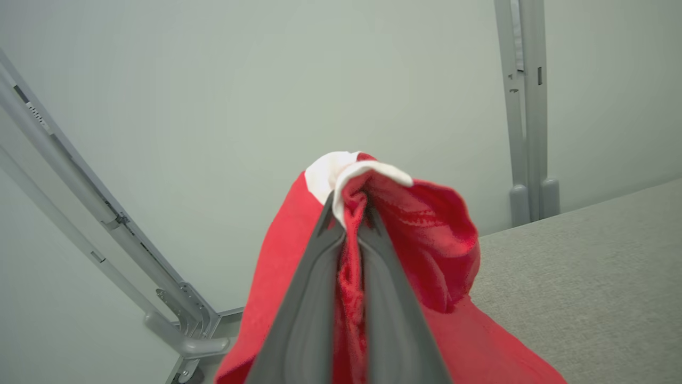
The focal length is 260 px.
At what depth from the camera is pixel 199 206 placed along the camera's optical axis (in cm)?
68.7

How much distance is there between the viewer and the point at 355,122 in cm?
56.7

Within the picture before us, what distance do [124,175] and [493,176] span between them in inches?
36.19

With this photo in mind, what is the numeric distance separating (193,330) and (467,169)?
3.143 feet

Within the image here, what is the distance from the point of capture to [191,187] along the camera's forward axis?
66.3cm

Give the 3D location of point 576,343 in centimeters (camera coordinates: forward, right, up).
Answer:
(21.9, 21.1, -14.4)

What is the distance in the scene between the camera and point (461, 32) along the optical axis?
1.576 feet

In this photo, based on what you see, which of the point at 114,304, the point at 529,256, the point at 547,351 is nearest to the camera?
the point at 547,351

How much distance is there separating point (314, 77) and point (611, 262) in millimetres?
533

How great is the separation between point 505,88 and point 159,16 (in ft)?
2.320

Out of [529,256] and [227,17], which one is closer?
[529,256]

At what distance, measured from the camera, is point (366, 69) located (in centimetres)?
51.9

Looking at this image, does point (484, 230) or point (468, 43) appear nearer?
point (468, 43)

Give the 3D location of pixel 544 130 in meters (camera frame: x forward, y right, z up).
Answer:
(0.545, 0.438, 0.111)

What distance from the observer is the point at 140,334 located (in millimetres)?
665

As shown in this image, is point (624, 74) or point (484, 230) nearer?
point (624, 74)

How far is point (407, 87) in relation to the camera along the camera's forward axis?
0.530 meters

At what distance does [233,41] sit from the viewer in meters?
0.509

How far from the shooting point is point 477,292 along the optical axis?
30.1cm

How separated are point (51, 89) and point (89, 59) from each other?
14.0 cm

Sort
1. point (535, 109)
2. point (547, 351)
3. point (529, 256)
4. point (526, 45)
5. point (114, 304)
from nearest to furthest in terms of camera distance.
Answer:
point (547, 351), point (529, 256), point (526, 45), point (535, 109), point (114, 304)

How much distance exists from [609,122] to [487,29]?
1.113 feet

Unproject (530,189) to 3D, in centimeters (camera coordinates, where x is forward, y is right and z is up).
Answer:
(61.1, 45.4, -1.6)
